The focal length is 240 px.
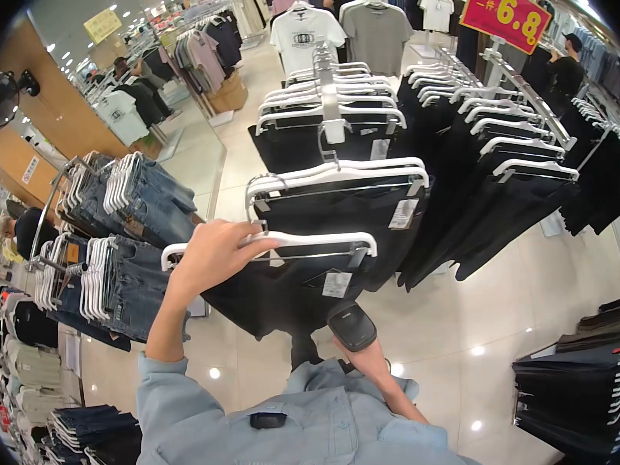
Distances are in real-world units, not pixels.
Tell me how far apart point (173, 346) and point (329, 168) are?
39.1cm

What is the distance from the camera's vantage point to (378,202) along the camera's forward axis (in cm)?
47.4

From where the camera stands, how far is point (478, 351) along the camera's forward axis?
1231 mm

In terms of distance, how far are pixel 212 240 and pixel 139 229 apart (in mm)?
1129

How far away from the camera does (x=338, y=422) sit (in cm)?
25.9

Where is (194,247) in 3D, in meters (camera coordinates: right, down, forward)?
(-0.151, 0.018, 0.287)

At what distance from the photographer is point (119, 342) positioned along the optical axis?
2.677 feet

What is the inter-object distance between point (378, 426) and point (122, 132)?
284.6 cm

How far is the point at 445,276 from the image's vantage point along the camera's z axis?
1491 millimetres

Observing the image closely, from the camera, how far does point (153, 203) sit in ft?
3.463

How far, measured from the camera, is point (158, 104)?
1968 millimetres

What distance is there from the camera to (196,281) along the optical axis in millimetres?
269

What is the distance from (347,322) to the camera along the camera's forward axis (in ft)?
1.308

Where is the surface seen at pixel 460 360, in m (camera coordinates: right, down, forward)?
(1.075, 0.902, 1.280)

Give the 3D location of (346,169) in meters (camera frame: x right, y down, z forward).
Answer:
(0.063, -0.109, 0.400)

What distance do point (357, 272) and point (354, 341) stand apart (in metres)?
0.128
